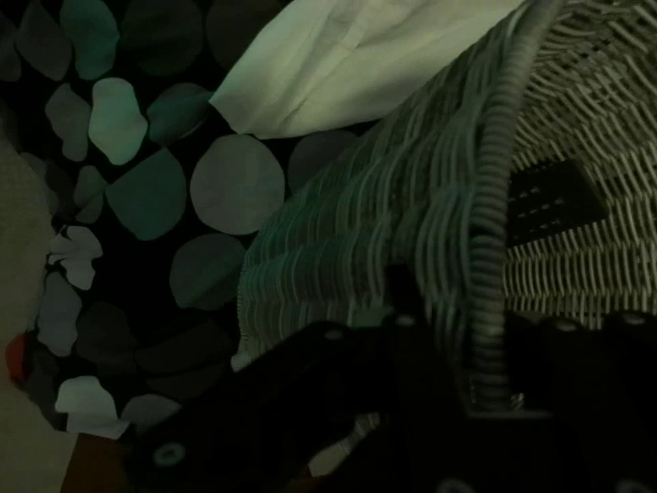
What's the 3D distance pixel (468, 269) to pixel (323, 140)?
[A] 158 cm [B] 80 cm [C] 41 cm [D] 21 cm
C

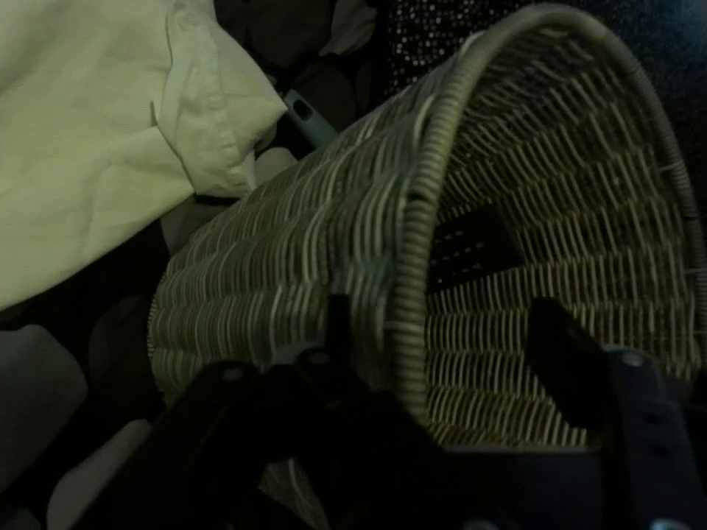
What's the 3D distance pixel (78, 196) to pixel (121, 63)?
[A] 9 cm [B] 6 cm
A

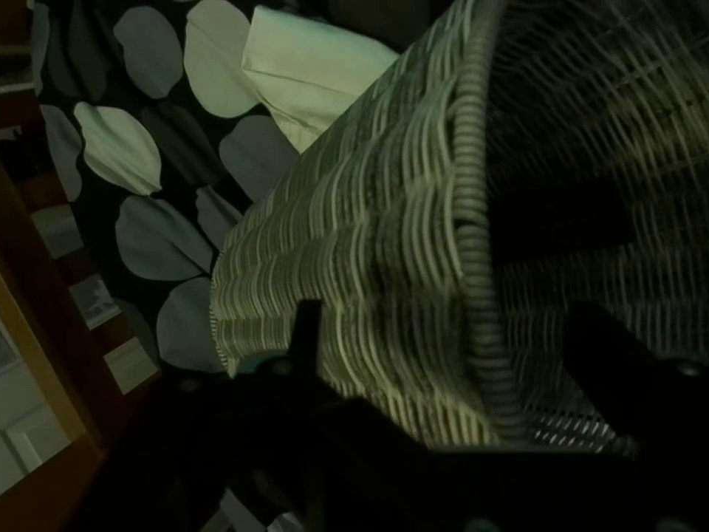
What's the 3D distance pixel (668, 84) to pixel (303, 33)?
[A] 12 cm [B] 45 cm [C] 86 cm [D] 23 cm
D

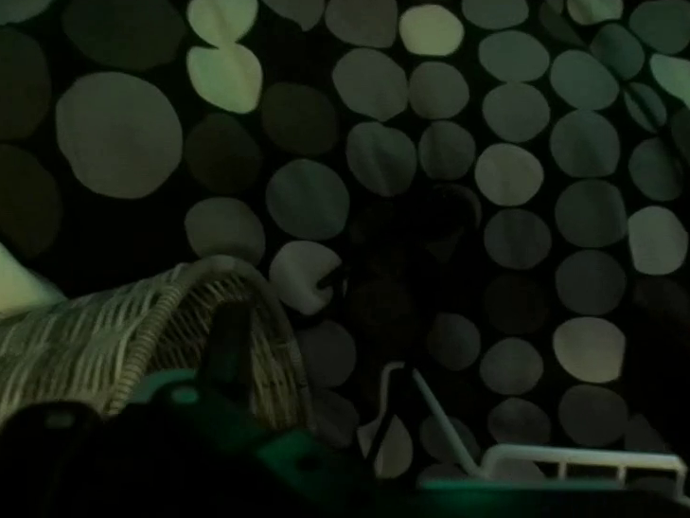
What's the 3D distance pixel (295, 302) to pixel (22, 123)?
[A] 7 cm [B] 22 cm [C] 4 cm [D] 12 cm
B

